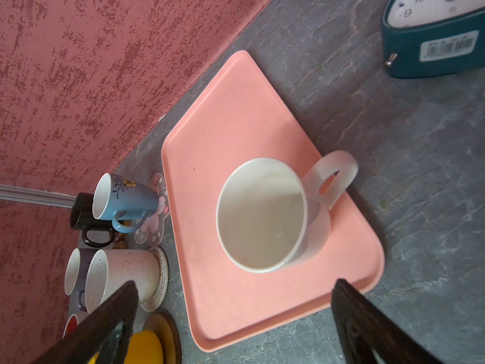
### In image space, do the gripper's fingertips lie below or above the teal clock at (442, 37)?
below

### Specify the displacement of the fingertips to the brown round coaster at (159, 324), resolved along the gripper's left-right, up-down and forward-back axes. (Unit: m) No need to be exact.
left by 0.12 m, down by 0.27 m, forward by 0.14 m

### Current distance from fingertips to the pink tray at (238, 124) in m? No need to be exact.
roughly 0.28 m

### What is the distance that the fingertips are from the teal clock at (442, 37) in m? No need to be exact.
roughly 0.22 m

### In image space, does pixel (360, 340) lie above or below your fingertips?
below

